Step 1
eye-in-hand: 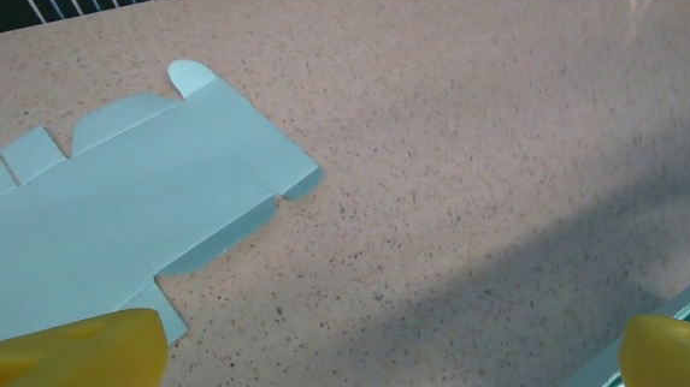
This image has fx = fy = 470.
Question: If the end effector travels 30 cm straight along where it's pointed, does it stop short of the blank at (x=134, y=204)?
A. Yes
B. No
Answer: B

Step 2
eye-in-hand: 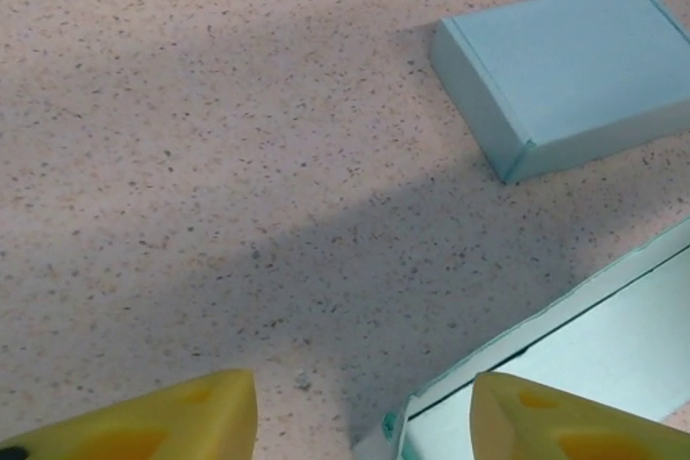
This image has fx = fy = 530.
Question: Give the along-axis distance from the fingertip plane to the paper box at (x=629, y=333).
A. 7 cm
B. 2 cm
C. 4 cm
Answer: A

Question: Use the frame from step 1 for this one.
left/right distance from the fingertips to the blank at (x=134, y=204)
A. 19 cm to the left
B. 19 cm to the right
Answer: A

